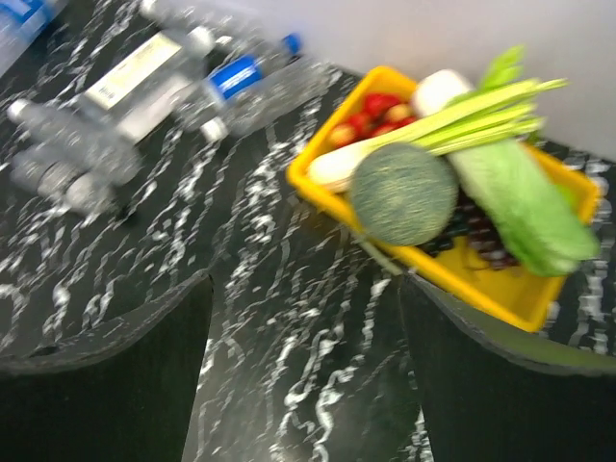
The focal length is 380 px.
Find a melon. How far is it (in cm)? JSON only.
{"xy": [402, 196], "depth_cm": 38.6}
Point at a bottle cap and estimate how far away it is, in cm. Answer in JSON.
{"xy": [292, 40], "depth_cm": 62.4}
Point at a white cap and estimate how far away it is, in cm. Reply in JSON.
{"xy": [215, 130], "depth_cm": 56.0}
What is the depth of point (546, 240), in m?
0.419
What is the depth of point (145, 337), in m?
0.087
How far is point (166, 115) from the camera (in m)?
0.606
